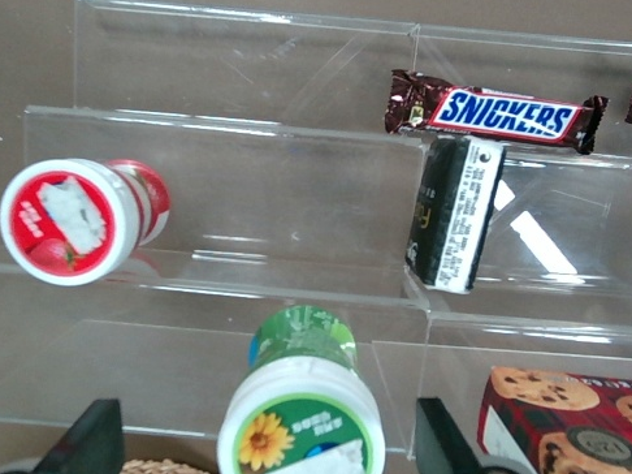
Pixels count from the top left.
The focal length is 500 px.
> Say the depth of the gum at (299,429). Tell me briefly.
That's 161 millimetres.
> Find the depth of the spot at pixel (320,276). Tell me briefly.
294 millimetres, roughly.
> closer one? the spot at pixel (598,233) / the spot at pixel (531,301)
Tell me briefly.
The spot at pixel (531,301), by the look of it.
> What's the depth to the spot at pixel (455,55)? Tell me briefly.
The spot at pixel (455,55) sits about 368 millimetres away.
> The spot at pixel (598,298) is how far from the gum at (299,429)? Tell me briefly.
Looks like 235 millimetres.
